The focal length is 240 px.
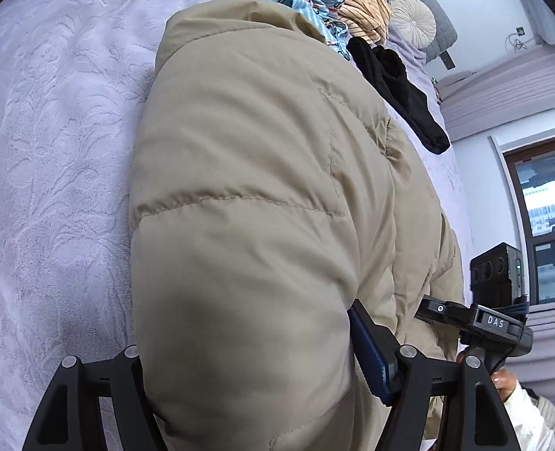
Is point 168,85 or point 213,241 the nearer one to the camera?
point 213,241

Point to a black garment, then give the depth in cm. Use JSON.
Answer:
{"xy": [397, 89], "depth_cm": 49.2}

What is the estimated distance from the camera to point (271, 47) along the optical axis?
0.344 ft

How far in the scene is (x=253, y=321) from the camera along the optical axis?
6.9 centimetres

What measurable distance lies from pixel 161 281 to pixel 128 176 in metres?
0.111

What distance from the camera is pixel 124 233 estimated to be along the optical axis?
135 mm

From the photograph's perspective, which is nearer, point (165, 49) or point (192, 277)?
point (192, 277)

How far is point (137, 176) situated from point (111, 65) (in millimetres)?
165

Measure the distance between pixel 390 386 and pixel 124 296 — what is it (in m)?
0.151

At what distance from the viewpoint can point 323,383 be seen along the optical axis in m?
0.075

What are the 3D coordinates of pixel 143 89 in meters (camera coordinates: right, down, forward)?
(-0.117, -0.123, 0.164)

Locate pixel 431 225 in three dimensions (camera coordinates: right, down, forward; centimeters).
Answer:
(11.6, -0.2, 15.4)

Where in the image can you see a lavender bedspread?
(35, 167)

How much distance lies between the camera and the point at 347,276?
0.316 feet

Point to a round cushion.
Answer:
[412,20]

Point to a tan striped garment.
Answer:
(366,12)

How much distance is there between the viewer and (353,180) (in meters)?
0.108

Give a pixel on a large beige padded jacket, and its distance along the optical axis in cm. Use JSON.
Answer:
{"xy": [252, 191], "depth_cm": 8.2}

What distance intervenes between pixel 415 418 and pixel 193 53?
0.603ft

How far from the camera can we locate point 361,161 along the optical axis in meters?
0.116

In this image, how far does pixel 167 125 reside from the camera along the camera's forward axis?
9.1 centimetres

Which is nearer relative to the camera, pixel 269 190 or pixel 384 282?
pixel 269 190
